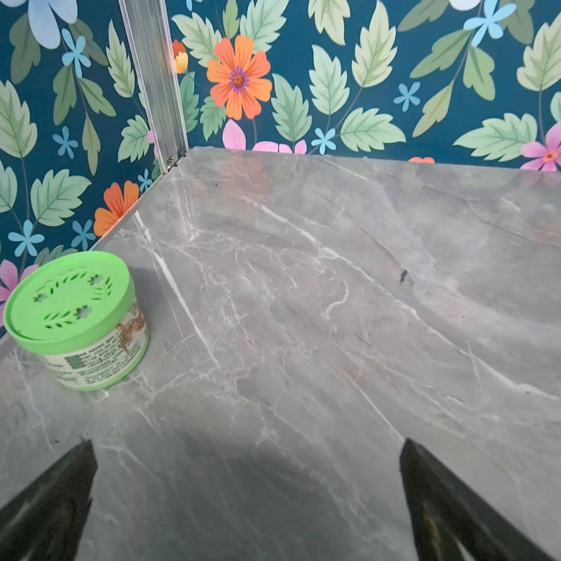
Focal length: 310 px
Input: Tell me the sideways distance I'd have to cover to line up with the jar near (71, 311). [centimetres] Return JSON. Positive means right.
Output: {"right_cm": -10.2}
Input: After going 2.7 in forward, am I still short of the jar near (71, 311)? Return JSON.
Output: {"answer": true}
